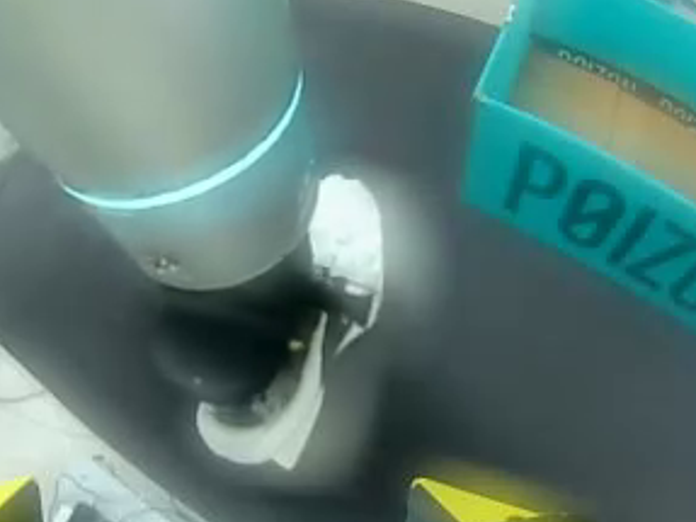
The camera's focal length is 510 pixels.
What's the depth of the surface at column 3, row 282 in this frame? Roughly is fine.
55 centimetres
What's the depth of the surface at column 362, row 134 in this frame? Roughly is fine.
59 centimetres
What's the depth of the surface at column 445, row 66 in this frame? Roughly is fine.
63 centimetres
